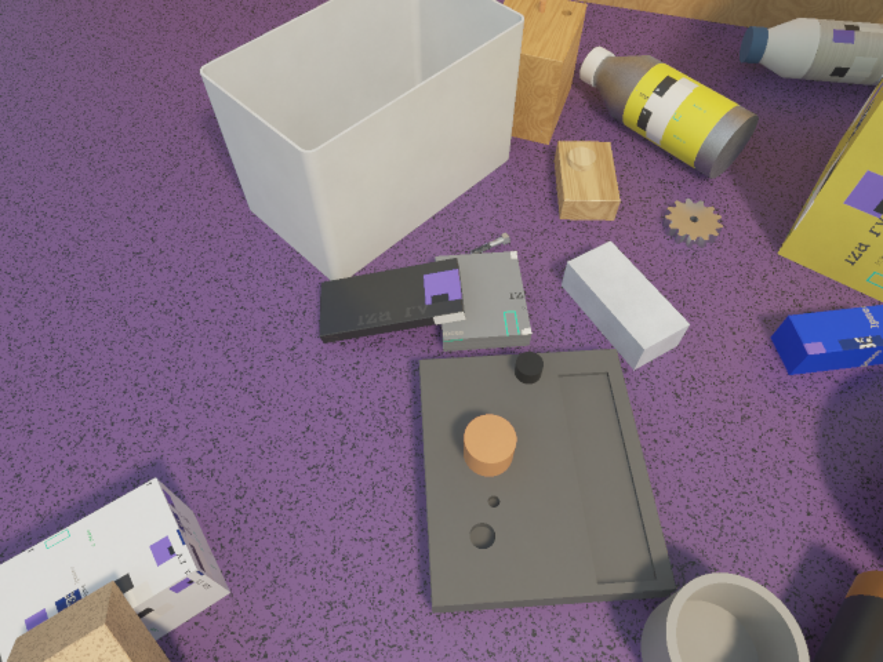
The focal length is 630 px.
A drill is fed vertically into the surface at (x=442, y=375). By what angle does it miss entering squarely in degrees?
roughly 0 degrees
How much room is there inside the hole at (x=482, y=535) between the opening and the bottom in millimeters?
roughly 7 millimeters
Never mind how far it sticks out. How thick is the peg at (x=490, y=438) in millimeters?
roughly 29 millimeters
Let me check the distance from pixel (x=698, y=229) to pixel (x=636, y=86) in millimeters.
roughly 129 millimeters
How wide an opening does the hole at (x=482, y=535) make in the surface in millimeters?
roughly 14 millimeters
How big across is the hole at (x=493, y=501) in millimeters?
roughly 7 millimeters
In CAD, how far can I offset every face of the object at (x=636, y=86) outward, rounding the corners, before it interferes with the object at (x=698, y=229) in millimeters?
roughly 25 millimeters
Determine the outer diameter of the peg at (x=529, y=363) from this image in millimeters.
roughly 17 millimeters
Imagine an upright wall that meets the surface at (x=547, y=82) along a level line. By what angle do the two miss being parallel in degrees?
roughly 0 degrees
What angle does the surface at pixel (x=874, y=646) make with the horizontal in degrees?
roughly 43 degrees
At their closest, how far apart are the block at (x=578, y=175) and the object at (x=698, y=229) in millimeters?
roughly 36 millimeters
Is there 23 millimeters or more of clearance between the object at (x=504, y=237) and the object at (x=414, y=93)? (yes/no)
yes
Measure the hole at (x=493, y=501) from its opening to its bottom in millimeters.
roughly 5 millimeters
